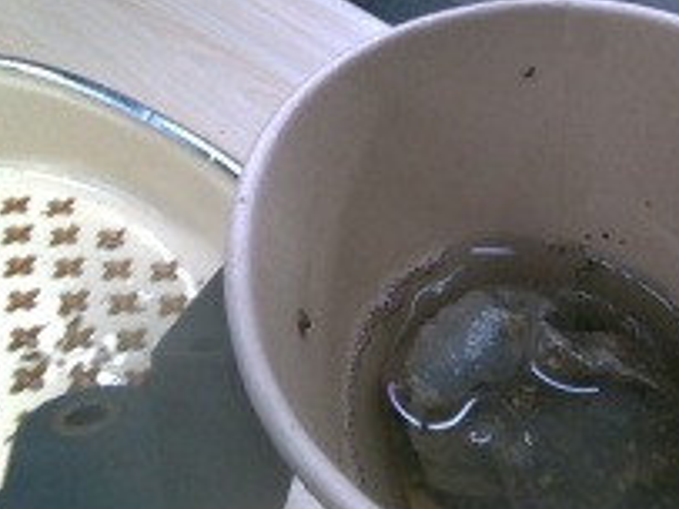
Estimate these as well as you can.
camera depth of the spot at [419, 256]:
125 mm
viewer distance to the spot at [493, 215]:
125 mm
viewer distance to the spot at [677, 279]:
112 mm
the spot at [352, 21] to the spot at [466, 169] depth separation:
353 mm
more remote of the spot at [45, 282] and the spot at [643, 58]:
the spot at [45, 282]
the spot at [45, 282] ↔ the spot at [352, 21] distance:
330 mm
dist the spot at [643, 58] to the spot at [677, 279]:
41 mm
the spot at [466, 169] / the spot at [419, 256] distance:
18 mm
